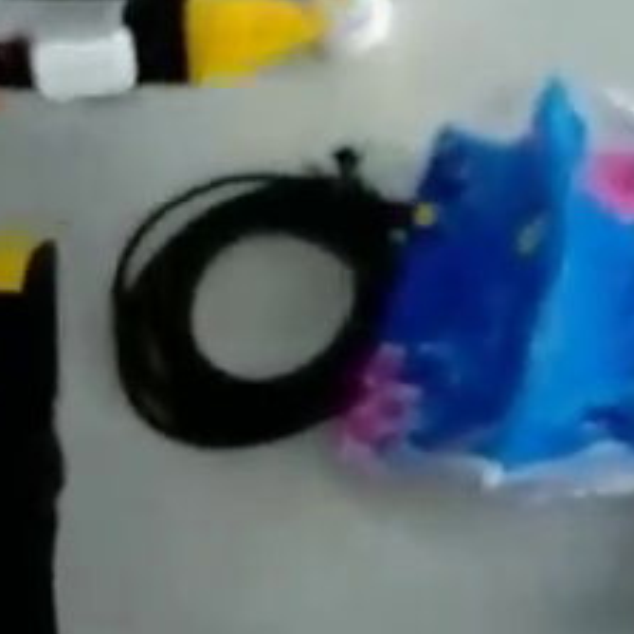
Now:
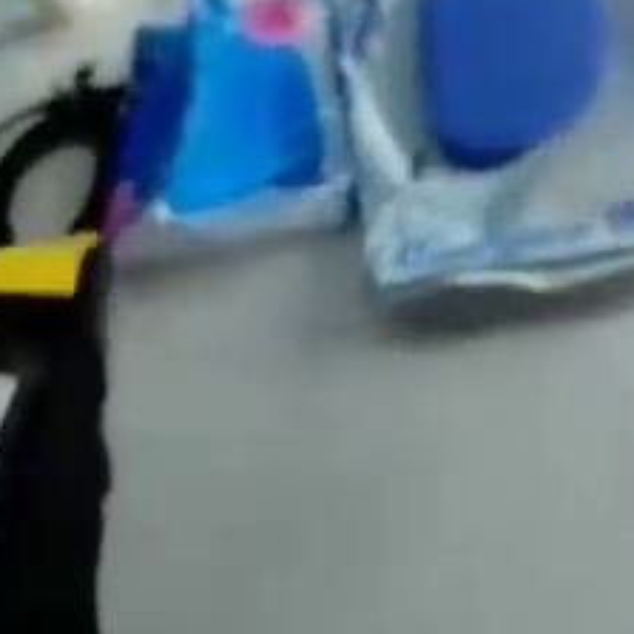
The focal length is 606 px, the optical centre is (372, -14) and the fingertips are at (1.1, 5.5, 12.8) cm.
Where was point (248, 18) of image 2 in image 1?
[602, 173]
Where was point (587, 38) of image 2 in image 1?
out of view
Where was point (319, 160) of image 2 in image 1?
out of view
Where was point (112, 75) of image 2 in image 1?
[396, 182]
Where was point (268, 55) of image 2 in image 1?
[621, 233]
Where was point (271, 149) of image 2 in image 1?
[615, 368]
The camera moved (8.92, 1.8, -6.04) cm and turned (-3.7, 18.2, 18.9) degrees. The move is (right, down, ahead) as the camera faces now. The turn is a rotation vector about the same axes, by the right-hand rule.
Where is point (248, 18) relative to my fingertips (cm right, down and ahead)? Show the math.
Same point in image 1: (602, 173)
Lens distortion: too large to triangulate
Estimated depth ≈ 28.2 cm
Right of the camera = (x − centre x) × depth ÷ focal length = (248 − 372) × 28.2 ÷ 606 = -5.8 cm
Down from the camera = (y − centre y) × depth ÷ focal length = (18 − (-14)) × 28.2 ÷ 606 = 1.5 cm
Offset = (right, down, depth) − fingertips = (-5.8, 1.5, 28.2) − (1.1, 5.5, 12.8) = (-6.9, -4.0, 15.4) cm
Between the fingers? no
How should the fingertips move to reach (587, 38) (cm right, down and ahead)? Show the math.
Same point in image 1: out of view, so can't triangulate
Estimated depth ≈ 20.5 cm
Right of the camera ≈ 7.6 cm
Down from the camera ≈ 1.8 cm
Offset = (right, down, depth) − fingertips = (7.6, 1.8, 20.5) − (1.1, 5.5, 12.8) = (6.5, -3.7, 7.7) cm
Between the fingers? no
